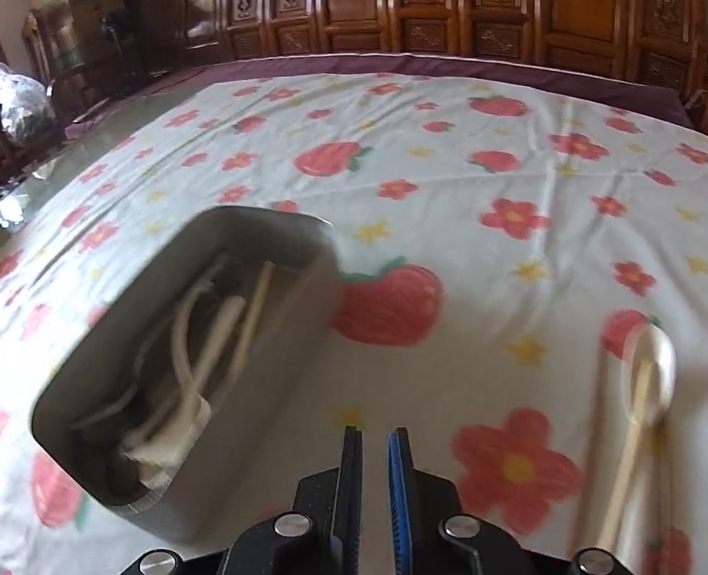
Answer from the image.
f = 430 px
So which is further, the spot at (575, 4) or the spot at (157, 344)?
the spot at (575, 4)
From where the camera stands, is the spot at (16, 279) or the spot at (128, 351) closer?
the spot at (128, 351)
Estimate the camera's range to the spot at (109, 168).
57.9 centimetres
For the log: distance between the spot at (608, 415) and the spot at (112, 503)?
29.1 centimetres
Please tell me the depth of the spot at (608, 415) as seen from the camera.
20.2 centimetres
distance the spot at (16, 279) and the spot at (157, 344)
32.0 centimetres
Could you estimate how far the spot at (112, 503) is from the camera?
20.1 centimetres
